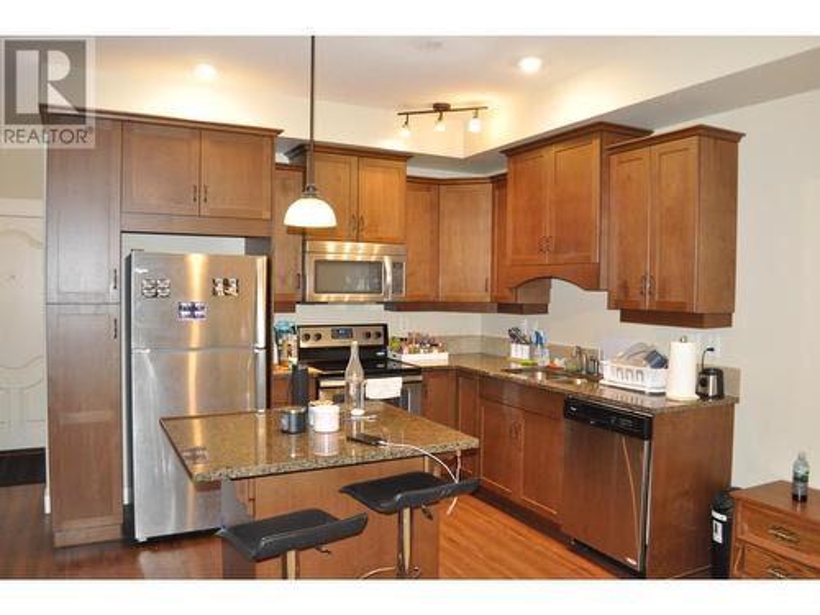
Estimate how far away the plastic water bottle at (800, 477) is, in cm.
297.9
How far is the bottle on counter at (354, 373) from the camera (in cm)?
285.2
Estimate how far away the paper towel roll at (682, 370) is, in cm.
342.8
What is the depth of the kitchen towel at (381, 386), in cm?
306.6
